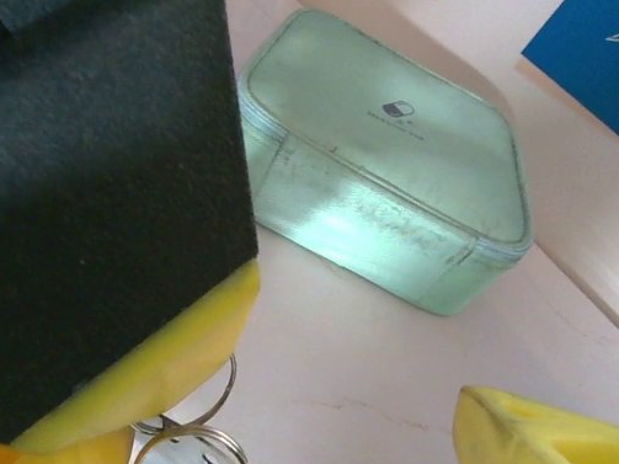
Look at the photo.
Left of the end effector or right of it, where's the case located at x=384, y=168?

Right

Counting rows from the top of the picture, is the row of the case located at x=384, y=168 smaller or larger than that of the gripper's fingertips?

Smaller

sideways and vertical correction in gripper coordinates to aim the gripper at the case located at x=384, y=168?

Right: 6.3 centimetres, down: 4.1 centimetres

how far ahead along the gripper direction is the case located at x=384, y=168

26.4 centimetres

